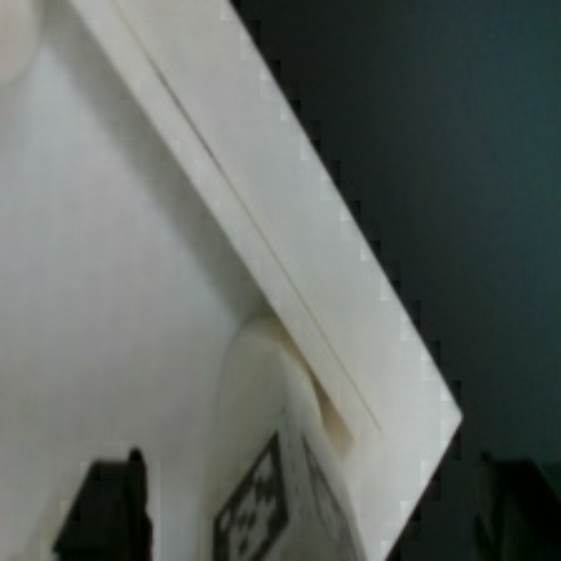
The spot at pixel (547, 164) and the spot at pixel (394, 346): which of them is farther from the lens?
Answer:
the spot at pixel (547, 164)
The spot at pixel (281, 286) or the spot at pixel (482, 236): which one is nearer the camera?
Answer:
the spot at pixel (281, 286)
the depth at the spot at pixel (81, 356) in millimeters?
Answer:
~137 millimeters
What's the camera depth reading for the spot at pixel (48, 457) in millimeters?
Answer:
~140 millimeters
Range to the spot at pixel (181, 316) in millimeters?
Answer:
~139 millimeters
